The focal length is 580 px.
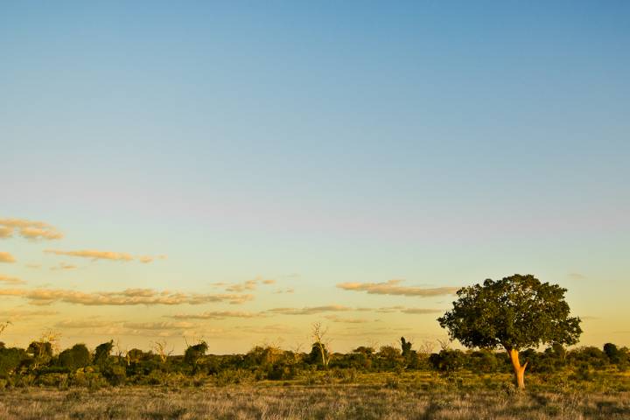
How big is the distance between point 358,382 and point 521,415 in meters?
28.7

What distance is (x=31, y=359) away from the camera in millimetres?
77562

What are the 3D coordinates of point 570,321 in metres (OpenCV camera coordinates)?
(18.54, 8.11, 42.38)

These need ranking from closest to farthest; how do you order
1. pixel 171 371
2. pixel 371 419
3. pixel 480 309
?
pixel 371 419 → pixel 480 309 → pixel 171 371

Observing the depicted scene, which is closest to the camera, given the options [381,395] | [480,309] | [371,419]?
[371,419]

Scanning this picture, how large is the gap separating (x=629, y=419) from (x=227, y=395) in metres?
22.0

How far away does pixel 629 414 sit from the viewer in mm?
23188

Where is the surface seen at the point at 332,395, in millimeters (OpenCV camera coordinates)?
(1062, 10952, 34500)

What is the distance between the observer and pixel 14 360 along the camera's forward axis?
212 feet

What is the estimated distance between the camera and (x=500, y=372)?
225ft

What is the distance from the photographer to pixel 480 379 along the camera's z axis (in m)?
52.7

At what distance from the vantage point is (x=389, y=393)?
35.2 m

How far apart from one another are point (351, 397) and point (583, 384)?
20.0 metres

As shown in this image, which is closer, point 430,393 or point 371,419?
point 371,419

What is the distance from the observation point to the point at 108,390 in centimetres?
4219

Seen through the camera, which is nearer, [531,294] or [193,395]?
[193,395]

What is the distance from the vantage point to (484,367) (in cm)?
7406

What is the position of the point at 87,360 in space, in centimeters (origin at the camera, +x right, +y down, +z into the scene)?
(-3094, 2037, 7912)

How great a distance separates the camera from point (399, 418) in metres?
21.4

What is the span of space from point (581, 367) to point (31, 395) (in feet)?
205

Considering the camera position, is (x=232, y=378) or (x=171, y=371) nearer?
(x=232, y=378)

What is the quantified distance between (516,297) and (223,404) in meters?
23.6

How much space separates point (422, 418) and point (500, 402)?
7.47 m
